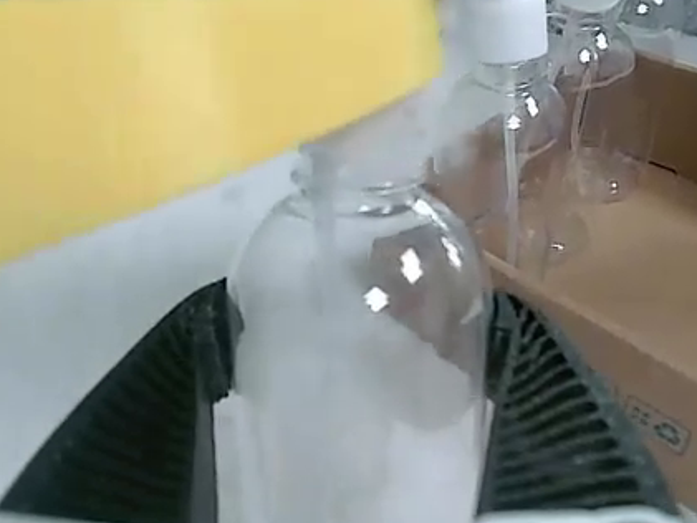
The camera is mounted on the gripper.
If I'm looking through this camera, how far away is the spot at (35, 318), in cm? It's about 31.9 cm away.
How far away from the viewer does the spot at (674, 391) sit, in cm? It's roughly 19.8 cm from the lens.
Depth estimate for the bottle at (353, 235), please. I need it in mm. I'd estimate 115 mm.
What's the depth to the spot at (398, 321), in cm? 12.0 cm.
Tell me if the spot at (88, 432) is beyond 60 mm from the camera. Yes
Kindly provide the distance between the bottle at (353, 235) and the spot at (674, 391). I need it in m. About 0.125 m, straight-line.
